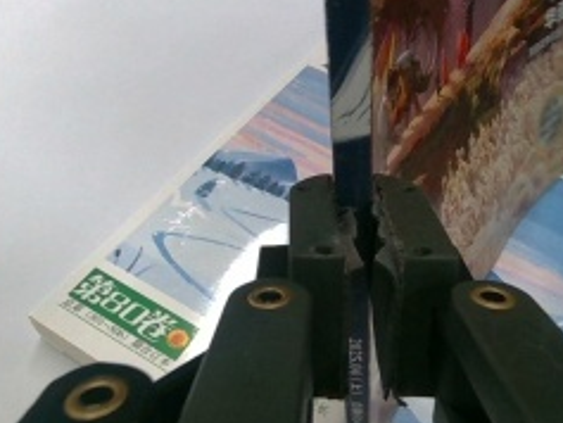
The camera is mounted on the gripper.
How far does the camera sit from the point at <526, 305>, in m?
0.071

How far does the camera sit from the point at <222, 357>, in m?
0.064

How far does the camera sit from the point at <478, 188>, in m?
0.178

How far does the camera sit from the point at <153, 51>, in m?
0.312

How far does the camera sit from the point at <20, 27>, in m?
0.316

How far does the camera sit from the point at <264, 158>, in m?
0.238

